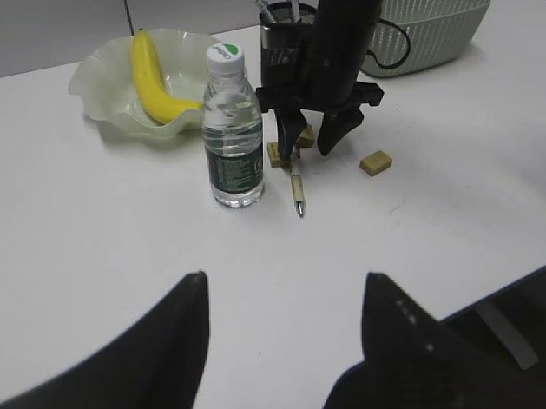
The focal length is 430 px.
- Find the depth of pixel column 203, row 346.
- 11.4 cm.
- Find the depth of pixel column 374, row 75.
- 62.5 cm.
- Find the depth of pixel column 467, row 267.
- 41.3 cm.
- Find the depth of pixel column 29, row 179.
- 48.1 cm.
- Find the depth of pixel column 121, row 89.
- 58.3 cm.
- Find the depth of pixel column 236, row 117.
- 36.7 cm.
